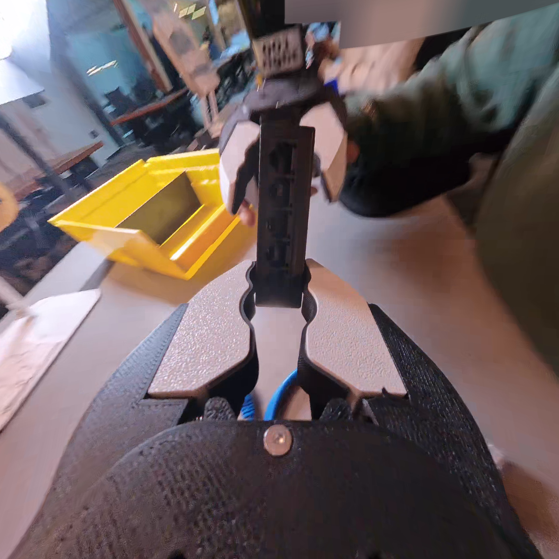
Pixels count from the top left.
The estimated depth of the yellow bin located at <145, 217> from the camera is 40.6 centimeters.
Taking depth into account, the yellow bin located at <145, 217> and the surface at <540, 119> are 49.4 centimeters apart.
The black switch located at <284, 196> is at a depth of 10.8 centimeters.
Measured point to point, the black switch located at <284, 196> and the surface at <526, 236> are 21.7 centimeters apart.
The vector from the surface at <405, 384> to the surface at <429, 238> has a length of 26.7 centimeters.
